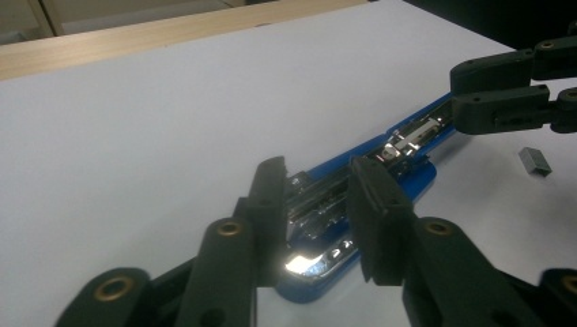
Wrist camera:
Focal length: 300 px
1. the depth at the stapler at pixel 327,200?
a: 23.2 cm
b: 38.2 cm
c: 14.0 cm
d: 63.0 cm
c
2. Give me the range from the camera to the surface at 338,149.
a: 21.4 cm
b: 10.9 cm
a
3. Seen from the camera, which is farther off, the surface at 259,214 or the surface at 51,15?
a: the surface at 51,15
b: the surface at 259,214
a
4. closest to cam between the surface at 257,153 and the surface at 490,109?
a: the surface at 257,153
b: the surface at 490,109
b
